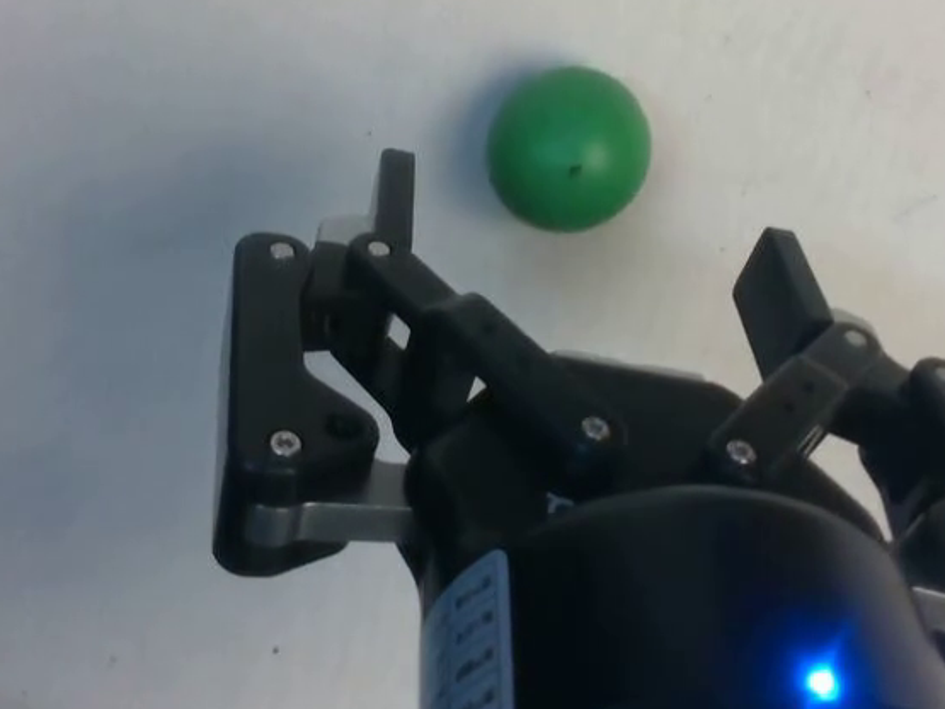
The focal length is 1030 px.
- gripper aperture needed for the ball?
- 4.2 centimetres
